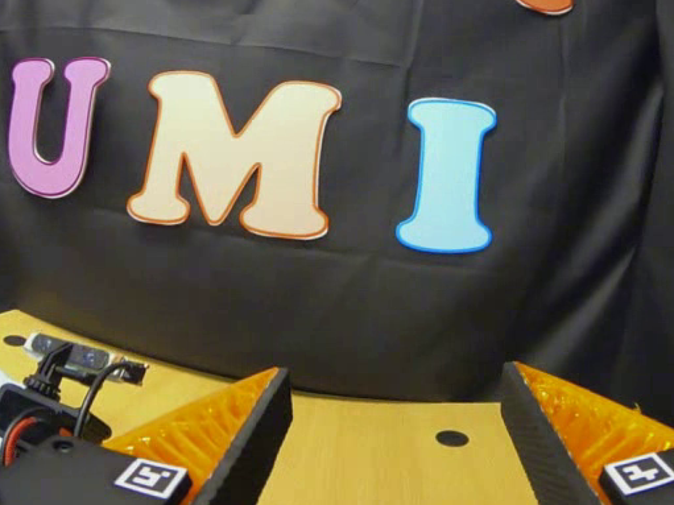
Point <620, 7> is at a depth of 63 centimeters.
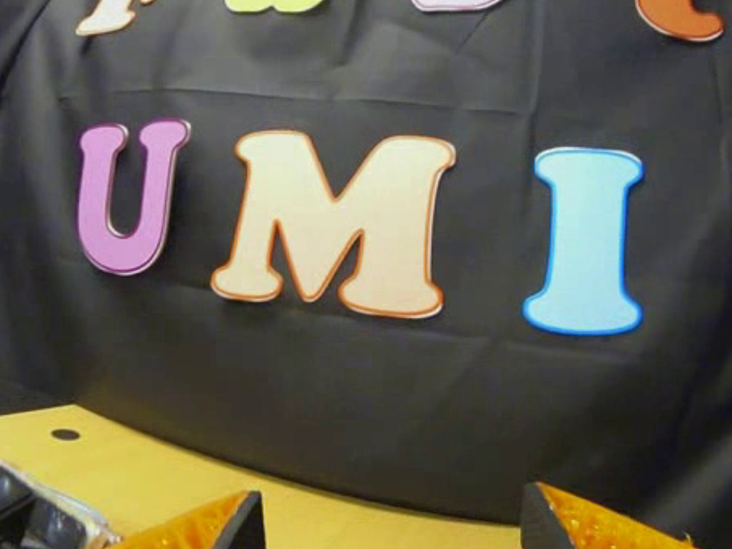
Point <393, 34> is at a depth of 80 centimeters.
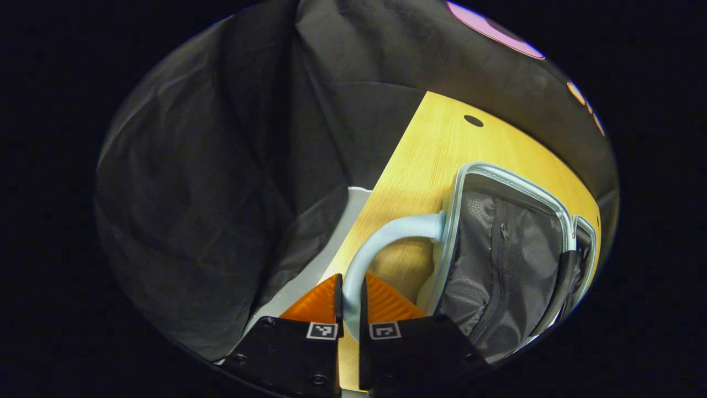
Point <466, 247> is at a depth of 15 centimeters.
